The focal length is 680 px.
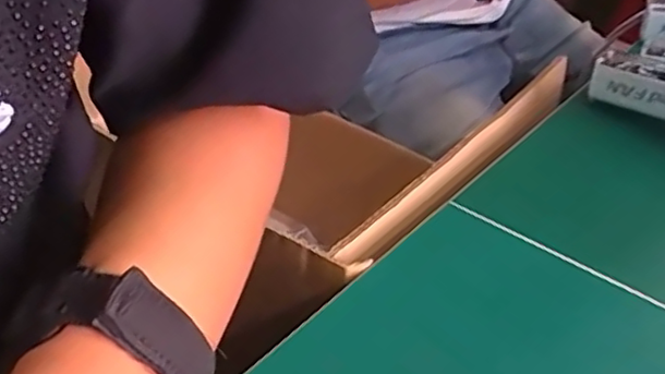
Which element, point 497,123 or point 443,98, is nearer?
point 497,123

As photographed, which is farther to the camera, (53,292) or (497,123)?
(497,123)

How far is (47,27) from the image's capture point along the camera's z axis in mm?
178

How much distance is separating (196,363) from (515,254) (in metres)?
0.244

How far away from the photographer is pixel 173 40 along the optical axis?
0.241 m

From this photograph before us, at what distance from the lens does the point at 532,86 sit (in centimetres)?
55.1

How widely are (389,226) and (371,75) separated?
1.581ft

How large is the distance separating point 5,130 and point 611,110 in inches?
18.03

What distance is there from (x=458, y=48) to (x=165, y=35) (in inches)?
29.49

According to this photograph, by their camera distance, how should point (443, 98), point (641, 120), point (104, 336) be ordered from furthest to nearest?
point (443, 98) → point (641, 120) → point (104, 336)

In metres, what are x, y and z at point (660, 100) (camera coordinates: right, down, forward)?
(0.237, -0.062, 0.498)

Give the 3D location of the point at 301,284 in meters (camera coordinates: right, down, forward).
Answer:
(-0.018, 0.057, 0.395)

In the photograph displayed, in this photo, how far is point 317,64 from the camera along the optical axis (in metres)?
0.262

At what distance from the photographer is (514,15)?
3.268 feet

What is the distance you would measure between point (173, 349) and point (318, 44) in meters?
0.123

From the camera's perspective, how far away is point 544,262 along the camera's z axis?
39.5cm

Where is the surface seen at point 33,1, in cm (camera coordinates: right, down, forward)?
(-7.5, -4.6, 17.2)

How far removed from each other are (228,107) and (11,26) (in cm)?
10.6

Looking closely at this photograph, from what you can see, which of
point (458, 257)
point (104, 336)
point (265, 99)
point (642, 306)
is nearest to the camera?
point (104, 336)

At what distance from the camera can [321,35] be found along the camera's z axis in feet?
0.841

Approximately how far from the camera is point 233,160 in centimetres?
27.5

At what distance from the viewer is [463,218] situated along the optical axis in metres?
0.425

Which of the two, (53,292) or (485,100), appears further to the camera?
(485,100)
